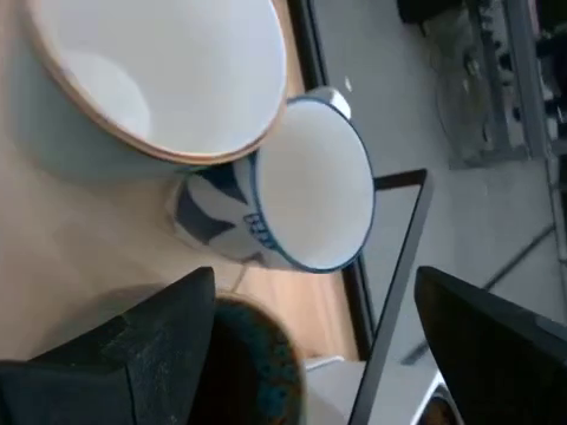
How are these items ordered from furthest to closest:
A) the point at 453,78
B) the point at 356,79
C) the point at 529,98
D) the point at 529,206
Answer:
1. the point at 529,206
2. the point at 453,78
3. the point at 529,98
4. the point at 356,79

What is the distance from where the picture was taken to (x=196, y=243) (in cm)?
22.8

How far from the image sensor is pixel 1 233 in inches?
7.57

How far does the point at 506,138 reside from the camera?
2686mm

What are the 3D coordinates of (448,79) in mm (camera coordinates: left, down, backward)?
(-1125, -907, -2607)

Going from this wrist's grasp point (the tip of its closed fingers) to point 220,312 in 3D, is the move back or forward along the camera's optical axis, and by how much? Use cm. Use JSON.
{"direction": "forward", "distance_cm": 4.7}

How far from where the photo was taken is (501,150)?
8.583 feet

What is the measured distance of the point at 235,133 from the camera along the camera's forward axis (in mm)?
146

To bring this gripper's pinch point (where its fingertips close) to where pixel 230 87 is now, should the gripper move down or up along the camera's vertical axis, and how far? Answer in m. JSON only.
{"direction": "up", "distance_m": 0.067}

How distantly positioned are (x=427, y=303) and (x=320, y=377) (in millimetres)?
225

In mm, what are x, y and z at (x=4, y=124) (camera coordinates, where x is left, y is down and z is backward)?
(144, -45, -197)

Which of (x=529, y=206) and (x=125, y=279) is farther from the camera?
(x=529, y=206)

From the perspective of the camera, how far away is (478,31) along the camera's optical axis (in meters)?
2.431

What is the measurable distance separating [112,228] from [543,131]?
2.698m

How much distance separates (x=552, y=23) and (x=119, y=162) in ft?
9.900

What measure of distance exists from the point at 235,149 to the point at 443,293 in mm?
90

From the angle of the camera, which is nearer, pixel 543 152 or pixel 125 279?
pixel 125 279

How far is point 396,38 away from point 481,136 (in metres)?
1.213

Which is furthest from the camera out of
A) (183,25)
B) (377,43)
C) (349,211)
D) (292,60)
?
(377,43)

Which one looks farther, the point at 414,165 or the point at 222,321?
the point at 414,165

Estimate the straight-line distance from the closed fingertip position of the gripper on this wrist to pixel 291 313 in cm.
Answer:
27.6

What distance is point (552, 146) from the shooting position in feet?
7.486

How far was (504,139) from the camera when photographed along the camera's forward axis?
2686 millimetres

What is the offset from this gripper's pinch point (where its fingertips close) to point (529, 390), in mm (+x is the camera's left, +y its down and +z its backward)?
(-31, 11, 45)

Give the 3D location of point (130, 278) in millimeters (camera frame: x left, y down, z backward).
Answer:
(94, 40, -235)

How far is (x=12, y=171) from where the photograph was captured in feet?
0.648

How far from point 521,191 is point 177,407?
4071 millimetres
